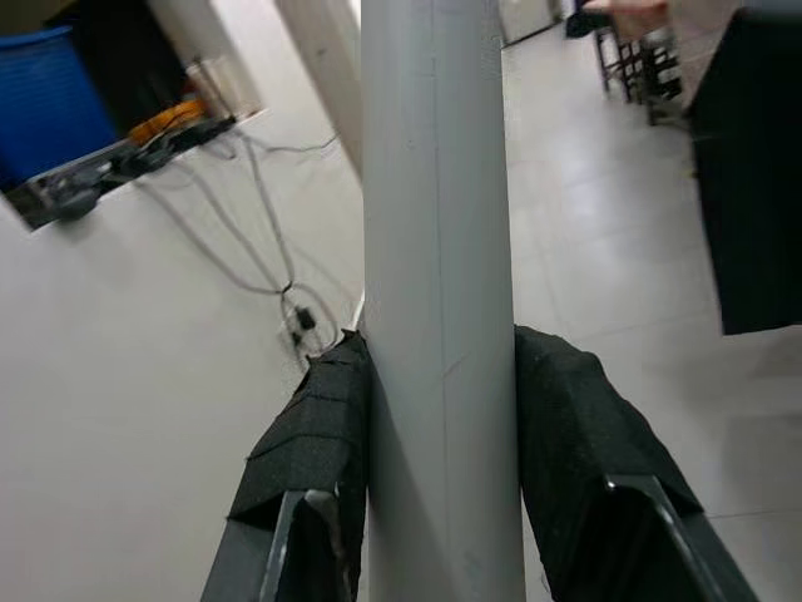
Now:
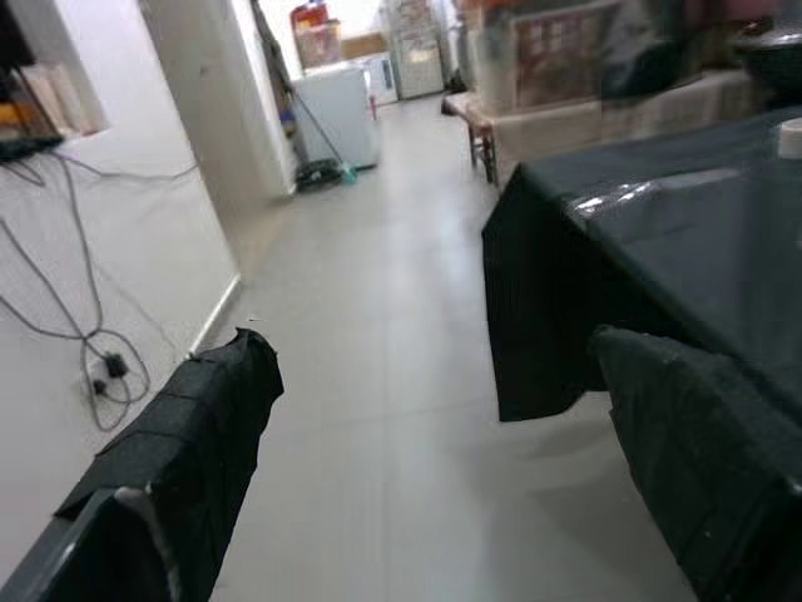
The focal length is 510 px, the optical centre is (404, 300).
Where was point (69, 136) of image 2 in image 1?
[239, 117]
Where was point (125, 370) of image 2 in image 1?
[315, 322]
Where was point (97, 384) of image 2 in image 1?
[294, 335]
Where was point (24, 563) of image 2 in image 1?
on the gripper
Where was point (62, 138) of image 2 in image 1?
[234, 120]
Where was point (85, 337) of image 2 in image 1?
[282, 292]
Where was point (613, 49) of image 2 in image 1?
out of view
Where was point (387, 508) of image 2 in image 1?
hidden
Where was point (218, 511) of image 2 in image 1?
on the gripper
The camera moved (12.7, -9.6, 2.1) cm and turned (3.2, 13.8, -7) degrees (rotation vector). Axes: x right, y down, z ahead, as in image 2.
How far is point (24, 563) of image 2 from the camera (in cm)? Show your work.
Match in image 1: it moves with the camera, so can't triangulate
Estimated depth ≈ 5.5 cm
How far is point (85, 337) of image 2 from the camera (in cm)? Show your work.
Match in image 1: (282, 292)
Lens distortion: small
With the camera's turn undone = (282, 292) rotated by (-3.2, -13.8, 7) degrees = (142, 297)
Shift in x = 142 - 85 = 57 px
Pixels from centre = 142 - 404 = -262 px
Depth = (focal length · move right - pixels from centre · move ahead) / shift = (510 · 12.7 - (-262) · 2.1) / 57 = (6477 - (-550.2)) / 57 = 7027.2 / 57 = 123.3 cm
